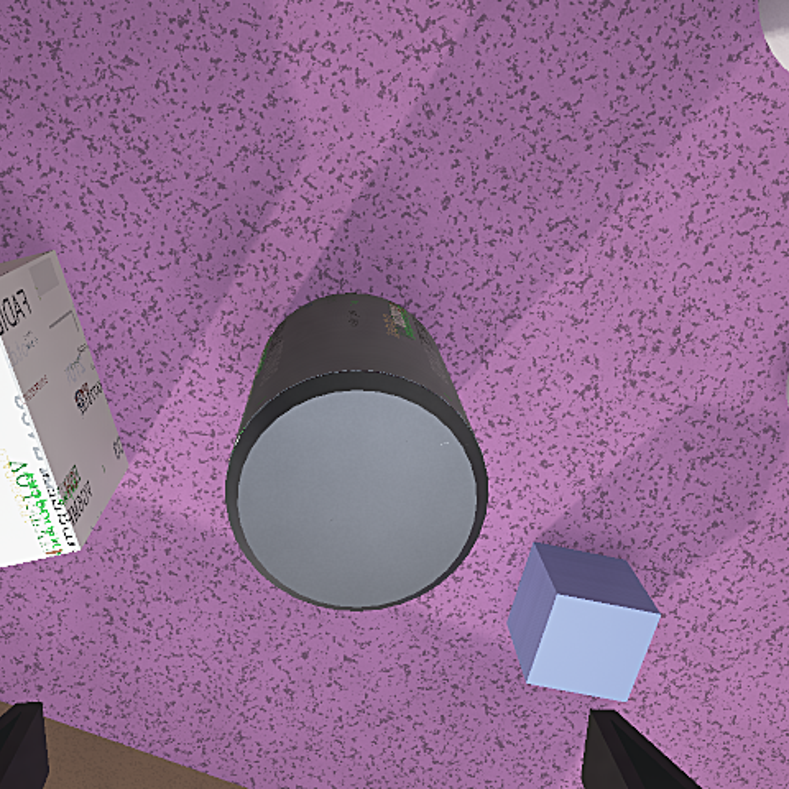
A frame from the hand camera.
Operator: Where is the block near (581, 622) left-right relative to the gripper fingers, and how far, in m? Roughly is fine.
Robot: Right 0.10 m.
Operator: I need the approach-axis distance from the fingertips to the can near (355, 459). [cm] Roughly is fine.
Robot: About 10 cm.
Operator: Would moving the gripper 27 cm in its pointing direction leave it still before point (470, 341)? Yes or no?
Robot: No.
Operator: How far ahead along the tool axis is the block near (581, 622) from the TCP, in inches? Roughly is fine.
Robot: About 7 in.
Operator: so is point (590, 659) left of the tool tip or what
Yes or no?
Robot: No.
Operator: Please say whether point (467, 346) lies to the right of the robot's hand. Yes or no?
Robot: Yes.
